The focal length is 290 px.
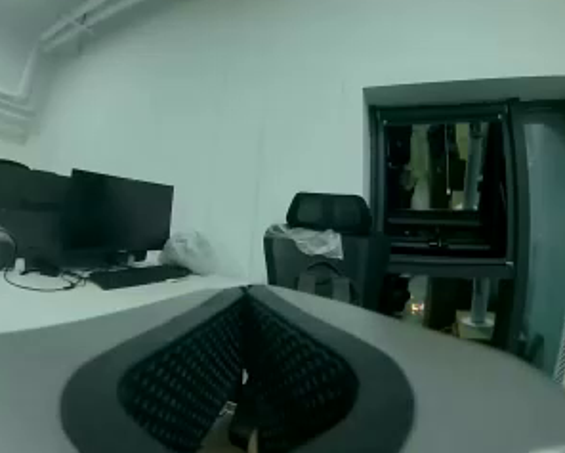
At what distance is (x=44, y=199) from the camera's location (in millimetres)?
1181

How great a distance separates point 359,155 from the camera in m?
1.43

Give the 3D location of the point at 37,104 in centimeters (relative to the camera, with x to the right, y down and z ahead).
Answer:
(-334.4, -148.0, 287.1)

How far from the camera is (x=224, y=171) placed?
5.801ft

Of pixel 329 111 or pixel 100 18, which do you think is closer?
pixel 329 111

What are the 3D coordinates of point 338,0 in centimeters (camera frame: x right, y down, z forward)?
(39.2, -135.5, 142.7)

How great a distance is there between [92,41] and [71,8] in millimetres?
490

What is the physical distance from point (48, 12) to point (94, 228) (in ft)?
11.09

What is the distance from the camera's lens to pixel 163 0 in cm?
211.6

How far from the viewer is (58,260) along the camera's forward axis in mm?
1154

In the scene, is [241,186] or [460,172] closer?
[241,186]

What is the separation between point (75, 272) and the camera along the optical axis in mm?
1175

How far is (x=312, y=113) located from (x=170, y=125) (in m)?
1.13

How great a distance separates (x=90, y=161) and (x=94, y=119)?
0.47 meters

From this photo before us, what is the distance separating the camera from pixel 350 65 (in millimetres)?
1422

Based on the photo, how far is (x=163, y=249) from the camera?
5.326ft

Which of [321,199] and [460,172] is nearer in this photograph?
[321,199]

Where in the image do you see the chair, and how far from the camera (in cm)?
[329,213], 132.8 cm
